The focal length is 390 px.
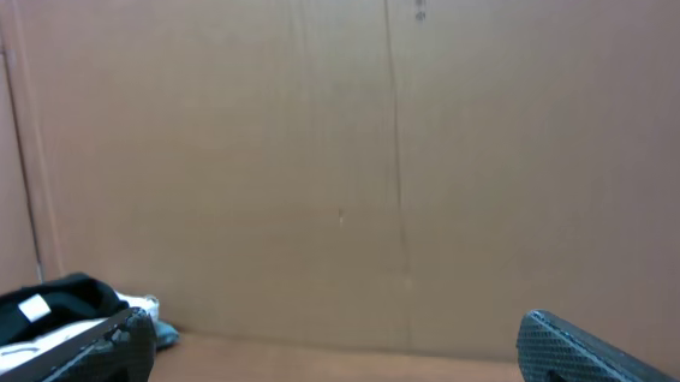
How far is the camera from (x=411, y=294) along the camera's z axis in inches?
25.16

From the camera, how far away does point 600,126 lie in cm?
52.1

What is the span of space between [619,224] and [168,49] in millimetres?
780

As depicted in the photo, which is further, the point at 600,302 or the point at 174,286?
the point at 174,286

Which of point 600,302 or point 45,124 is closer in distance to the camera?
point 600,302

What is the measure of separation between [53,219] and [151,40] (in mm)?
497

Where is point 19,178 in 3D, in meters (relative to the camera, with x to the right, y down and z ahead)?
(-0.767, -0.030, 0.915)

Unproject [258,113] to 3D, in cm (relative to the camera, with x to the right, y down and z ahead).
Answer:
(-13.9, -13.3, 66.5)

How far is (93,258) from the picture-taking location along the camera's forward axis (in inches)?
33.83

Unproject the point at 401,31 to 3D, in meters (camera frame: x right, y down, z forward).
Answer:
(0.091, -0.235, 0.574)

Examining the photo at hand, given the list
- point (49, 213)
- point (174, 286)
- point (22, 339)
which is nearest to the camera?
point (22, 339)

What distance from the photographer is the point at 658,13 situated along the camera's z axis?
481mm

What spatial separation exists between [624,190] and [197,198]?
0.687 m

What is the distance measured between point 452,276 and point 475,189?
0.143 m

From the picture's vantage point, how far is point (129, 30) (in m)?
0.728

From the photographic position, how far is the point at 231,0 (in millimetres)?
648

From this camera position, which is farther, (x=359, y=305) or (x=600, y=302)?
(x=359, y=305)

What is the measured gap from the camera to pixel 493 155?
566 millimetres

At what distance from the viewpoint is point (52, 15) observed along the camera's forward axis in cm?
79.1

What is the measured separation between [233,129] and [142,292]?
42.7 cm

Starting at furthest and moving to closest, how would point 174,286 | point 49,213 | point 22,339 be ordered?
point 49,213 → point 174,286 → point 22,339

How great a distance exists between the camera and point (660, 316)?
1.772 feet

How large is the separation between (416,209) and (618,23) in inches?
14.14
